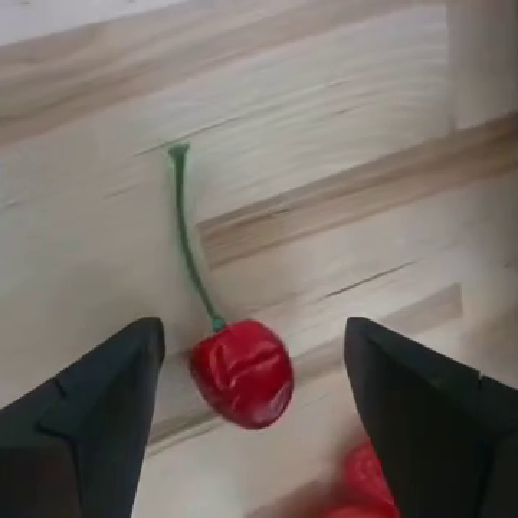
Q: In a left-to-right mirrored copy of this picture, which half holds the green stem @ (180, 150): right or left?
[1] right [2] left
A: 1
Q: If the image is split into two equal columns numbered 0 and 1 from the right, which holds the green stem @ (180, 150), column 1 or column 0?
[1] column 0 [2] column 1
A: 2
